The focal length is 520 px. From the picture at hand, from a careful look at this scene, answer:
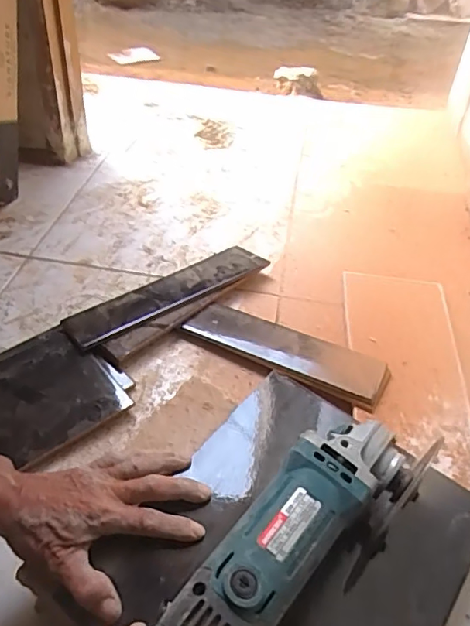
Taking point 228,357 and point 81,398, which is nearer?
point 81,398

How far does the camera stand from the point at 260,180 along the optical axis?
3.625 ft

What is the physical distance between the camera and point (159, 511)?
1.361ft

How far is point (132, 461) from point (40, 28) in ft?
2.618

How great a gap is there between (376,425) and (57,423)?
1.107ft

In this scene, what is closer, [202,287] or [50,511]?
[50,511]

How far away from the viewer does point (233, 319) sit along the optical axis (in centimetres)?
72.6

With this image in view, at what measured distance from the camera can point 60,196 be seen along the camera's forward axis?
96.1cm

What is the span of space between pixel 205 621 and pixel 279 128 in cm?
129.4

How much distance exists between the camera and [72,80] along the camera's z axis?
0.986 metres

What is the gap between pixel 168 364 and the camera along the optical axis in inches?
26.46

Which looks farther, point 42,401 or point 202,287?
point 202,287

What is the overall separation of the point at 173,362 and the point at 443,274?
1.549 feet

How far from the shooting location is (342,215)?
99.8 cm

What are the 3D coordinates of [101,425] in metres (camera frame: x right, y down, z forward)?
(-0.151, 0.128, 0.578)

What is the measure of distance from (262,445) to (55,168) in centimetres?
79.8

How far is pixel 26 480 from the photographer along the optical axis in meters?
0.406

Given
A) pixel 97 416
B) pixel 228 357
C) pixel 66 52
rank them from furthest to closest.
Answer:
pixel 66 52, pixel 228 357, pixel 97 416

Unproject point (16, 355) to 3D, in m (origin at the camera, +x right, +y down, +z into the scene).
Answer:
(-0.277, 0.054, 0.638)

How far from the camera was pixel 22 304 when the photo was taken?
73.1 cm

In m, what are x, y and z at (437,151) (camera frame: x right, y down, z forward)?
(0.472, -0.381, 1.276)

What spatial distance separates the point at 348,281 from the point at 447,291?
15.1cm

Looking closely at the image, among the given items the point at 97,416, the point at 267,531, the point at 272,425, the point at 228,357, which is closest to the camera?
the point at 267,531
